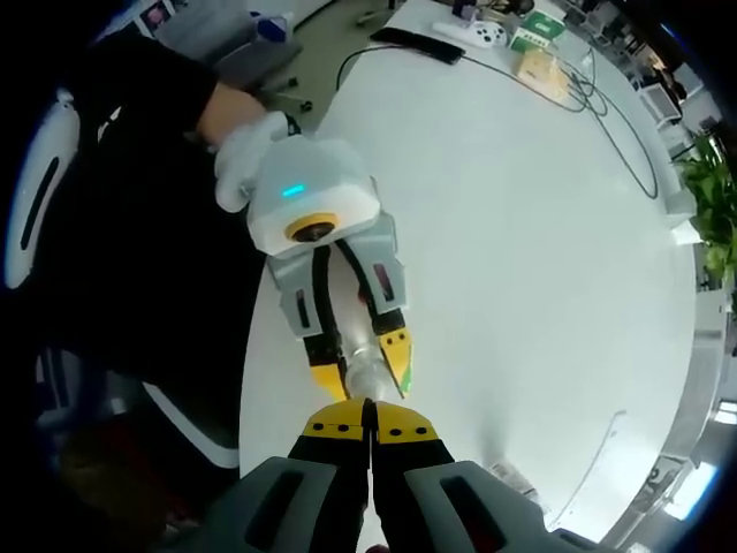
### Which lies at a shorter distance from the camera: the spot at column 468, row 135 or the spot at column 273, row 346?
spot at column 273, row 346

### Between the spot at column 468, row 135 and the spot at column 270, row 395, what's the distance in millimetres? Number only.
375

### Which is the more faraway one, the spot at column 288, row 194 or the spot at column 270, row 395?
spot at column 270, row 395

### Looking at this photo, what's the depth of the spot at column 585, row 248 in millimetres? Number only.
245

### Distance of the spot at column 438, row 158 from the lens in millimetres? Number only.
244

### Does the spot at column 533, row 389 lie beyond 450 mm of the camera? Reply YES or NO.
NO

